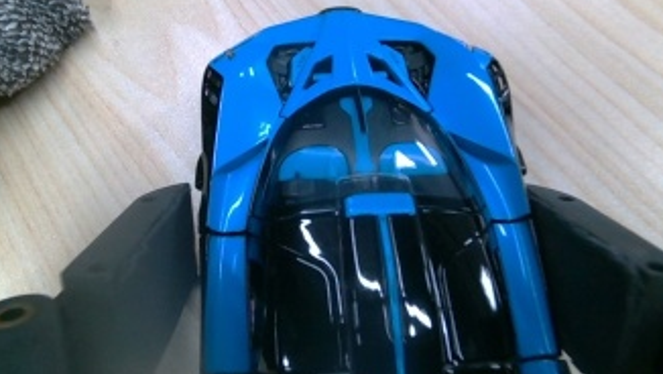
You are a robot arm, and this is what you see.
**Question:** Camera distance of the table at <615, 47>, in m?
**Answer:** About 0.133 m from the camera.

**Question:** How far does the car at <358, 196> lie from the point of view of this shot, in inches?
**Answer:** Around 3.0 in.

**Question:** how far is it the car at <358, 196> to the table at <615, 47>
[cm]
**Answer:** Around 10.6 cm.

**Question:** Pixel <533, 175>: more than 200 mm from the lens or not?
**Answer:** No.

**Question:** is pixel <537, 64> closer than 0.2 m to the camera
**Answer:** Yes.

